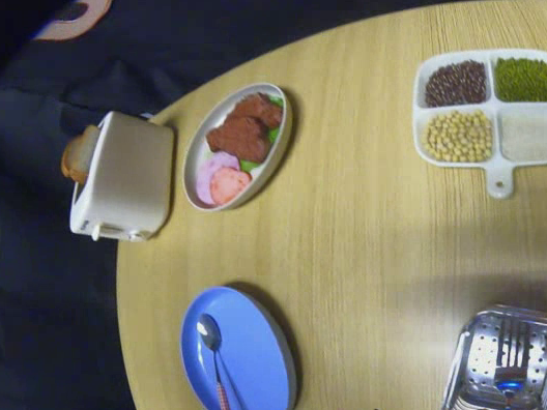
Can you tell how far the spoon at (219, 373) is from the camera? 42.6 centimetres
Guess how far the holder at (511, 373) is from the lens. 18.7 centimetres
50 centimetres: is point (277, 265) farther than that from the camera? Nope
Of the two, point (450, 239) and point (326, 66), which is closest to the camera? Point (450, 239)
Which would the camera see as farther away: point (170, 272) or point (542, 280)? Point (170, 272)
What's the distance from my viewpoint to point (275, 110)? 45.4 centimetres
